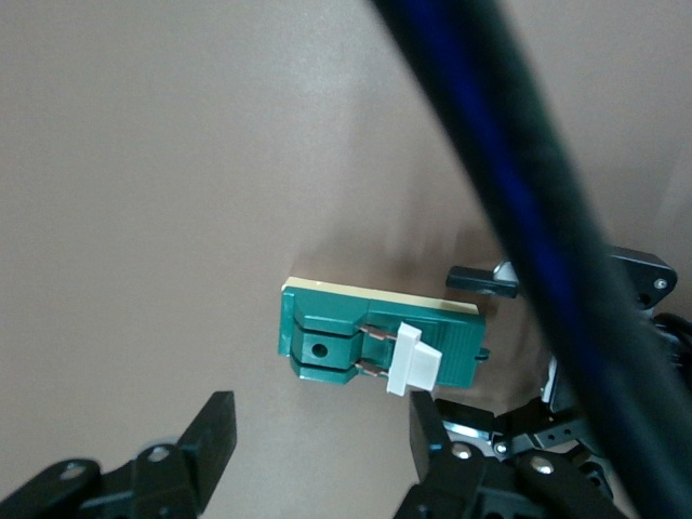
gripper tip distance to the switch @ (x=380, y=346) (centimetres)	8.0
